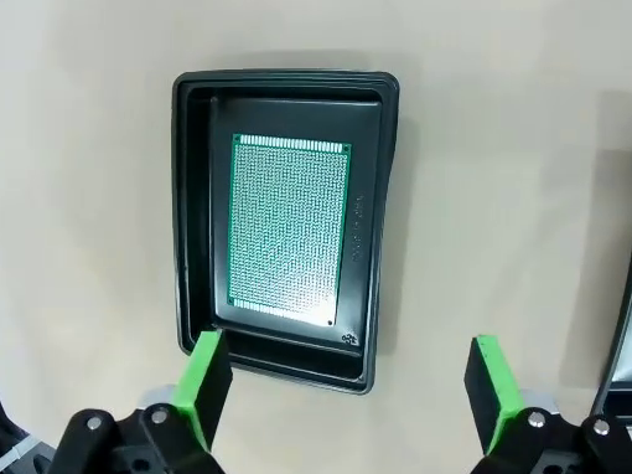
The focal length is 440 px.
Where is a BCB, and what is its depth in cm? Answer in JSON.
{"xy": [286, 227], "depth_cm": 28.4}
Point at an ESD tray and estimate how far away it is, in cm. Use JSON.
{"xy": [191, 284], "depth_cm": 28.7}
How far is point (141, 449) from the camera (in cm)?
8.8
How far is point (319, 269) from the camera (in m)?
0.28
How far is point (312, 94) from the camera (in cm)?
25.8
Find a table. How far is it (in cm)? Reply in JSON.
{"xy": [503, 22], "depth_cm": 23.0}
